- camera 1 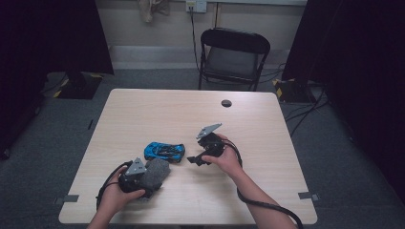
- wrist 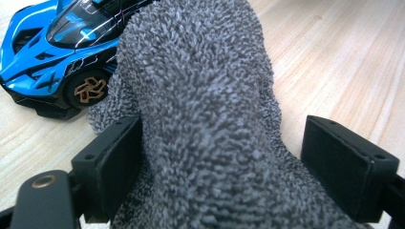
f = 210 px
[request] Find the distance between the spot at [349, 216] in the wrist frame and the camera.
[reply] 6.6 cm.
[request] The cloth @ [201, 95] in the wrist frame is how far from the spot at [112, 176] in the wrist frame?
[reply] About 3.8 cm.
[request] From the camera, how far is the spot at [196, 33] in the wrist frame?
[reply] That's 6.5 cm.
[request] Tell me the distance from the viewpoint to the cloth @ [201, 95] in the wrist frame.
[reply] Roughly 5.2 cm from the viewpoint.
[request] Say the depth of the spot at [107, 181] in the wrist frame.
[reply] Close to 6.1 cm.
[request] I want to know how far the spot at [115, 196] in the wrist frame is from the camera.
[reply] About 6.6 cm.
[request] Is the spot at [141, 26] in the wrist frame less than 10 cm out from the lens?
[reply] yes
